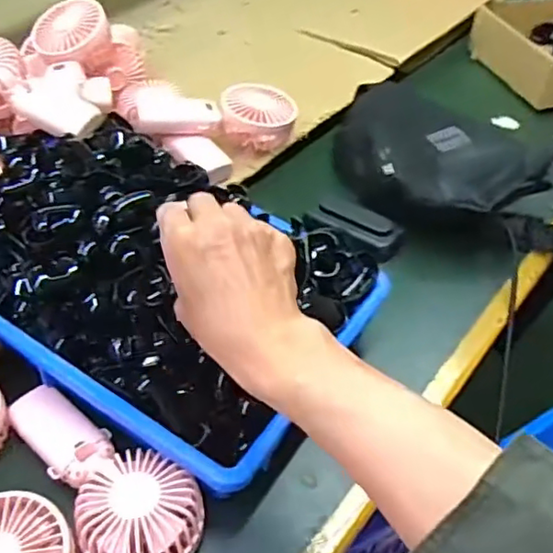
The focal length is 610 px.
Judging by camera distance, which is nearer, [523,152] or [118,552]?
[118,552]

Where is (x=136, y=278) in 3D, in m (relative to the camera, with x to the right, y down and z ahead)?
(-0.114, 0.002, 0.485)

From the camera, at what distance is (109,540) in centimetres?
37.9

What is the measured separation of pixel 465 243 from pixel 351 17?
461mm

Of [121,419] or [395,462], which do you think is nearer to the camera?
[395,462]

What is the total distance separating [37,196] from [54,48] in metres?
0.257

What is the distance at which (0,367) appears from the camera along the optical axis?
0.463m

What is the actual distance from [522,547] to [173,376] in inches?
10.79

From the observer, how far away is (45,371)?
44.2 cm

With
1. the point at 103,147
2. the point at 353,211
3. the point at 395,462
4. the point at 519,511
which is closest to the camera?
the point at 519,511

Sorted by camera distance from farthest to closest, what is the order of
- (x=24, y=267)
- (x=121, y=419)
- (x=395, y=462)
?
(x=24, y=267), (x=121, y=419), (x=395, y=462)

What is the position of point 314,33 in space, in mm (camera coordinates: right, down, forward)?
(54, -353, 918)

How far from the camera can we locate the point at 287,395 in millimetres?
325

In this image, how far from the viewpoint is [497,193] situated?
0.609 metres

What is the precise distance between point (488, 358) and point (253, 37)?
58.5cm

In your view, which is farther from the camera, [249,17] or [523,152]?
[249,17]

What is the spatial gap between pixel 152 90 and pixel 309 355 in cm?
46.1

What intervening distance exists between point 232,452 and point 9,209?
27.5 centimetres

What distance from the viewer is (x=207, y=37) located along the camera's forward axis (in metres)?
0.914

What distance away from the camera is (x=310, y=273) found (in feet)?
1.631

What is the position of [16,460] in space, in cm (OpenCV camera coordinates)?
(-20.4, 14.4, 45.2)

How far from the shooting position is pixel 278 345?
338mm

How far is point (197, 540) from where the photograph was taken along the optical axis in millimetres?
402
